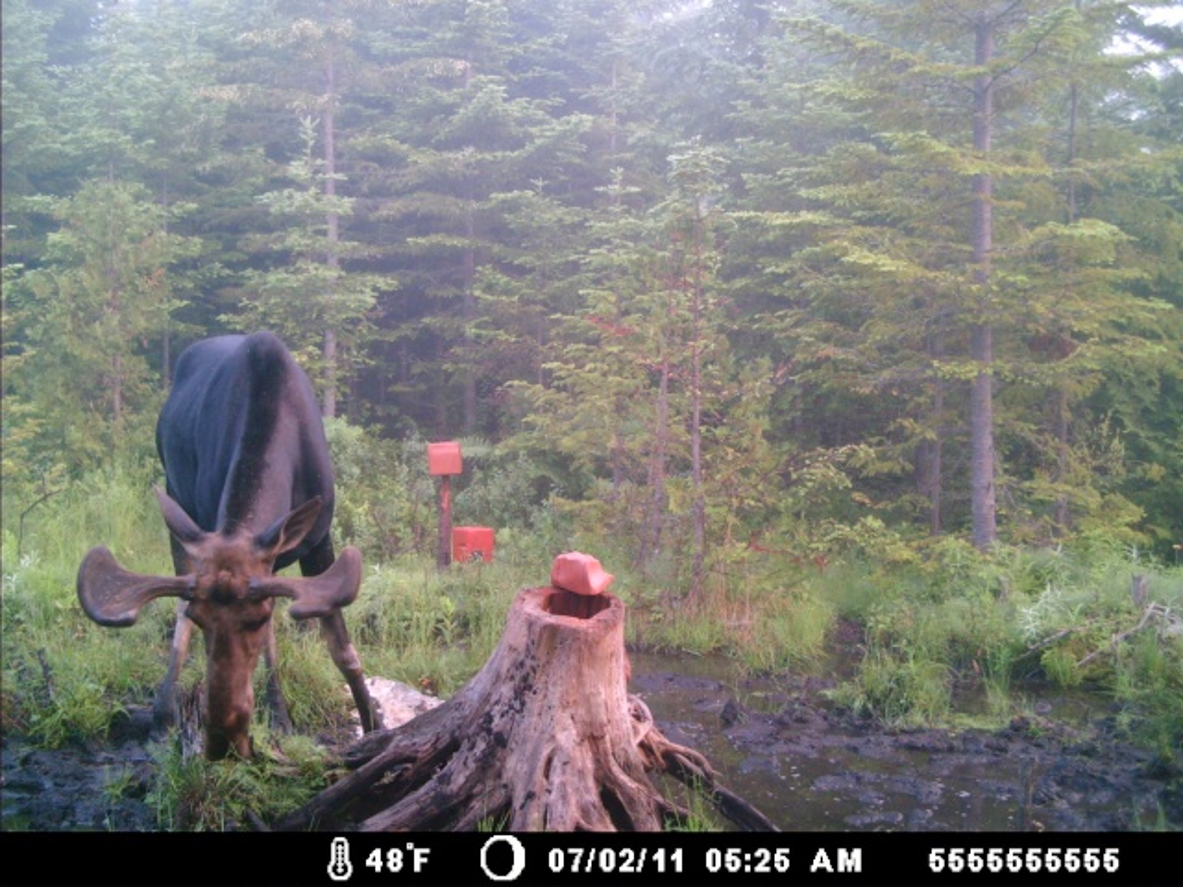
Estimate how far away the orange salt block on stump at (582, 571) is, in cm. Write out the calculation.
Endpoints: (551, 563), (613, 581)
True size ≈ 27.4 cm
Size in pixels = √((613 − 551)² + (581 − 563)²) = 65 px
Focal length ≈ 960 px
Distance from the camera = focal length × true size / size in pixels = 960 × 27.4 / 65 = 404.7 cm
